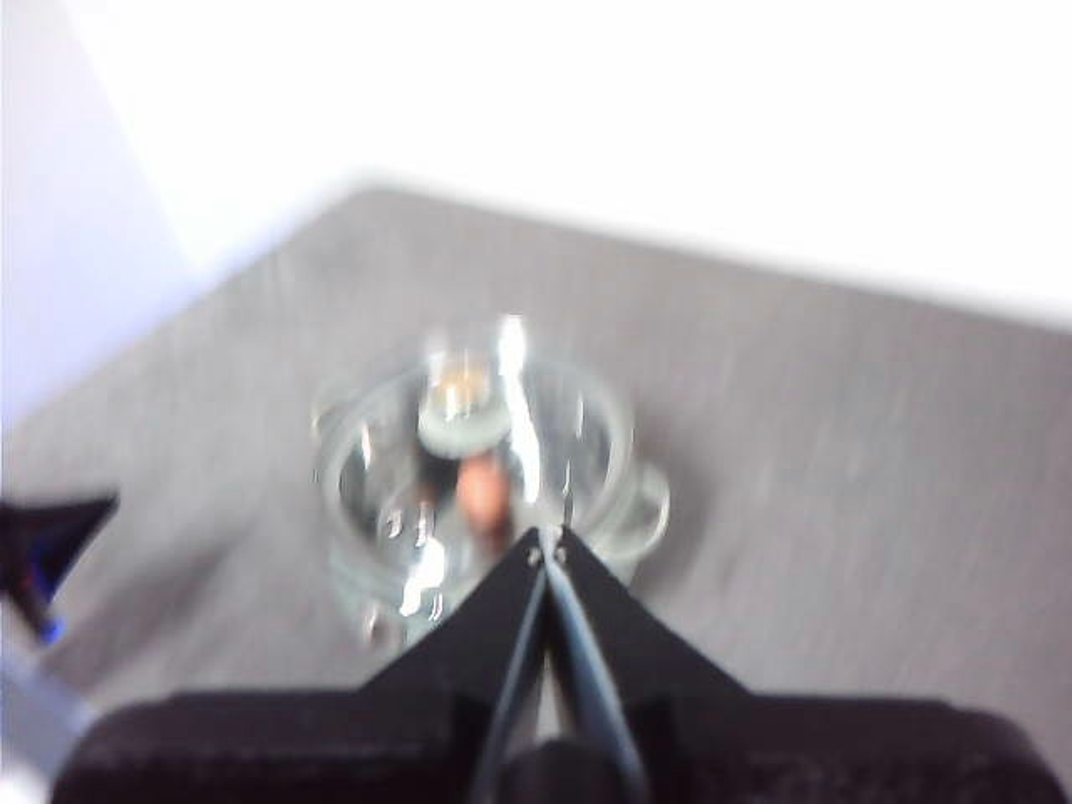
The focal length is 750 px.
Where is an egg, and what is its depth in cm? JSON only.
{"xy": [481, 493], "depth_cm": 56.0}
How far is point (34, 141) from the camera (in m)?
0.88
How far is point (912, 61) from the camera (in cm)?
69.4
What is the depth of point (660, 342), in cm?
81.4
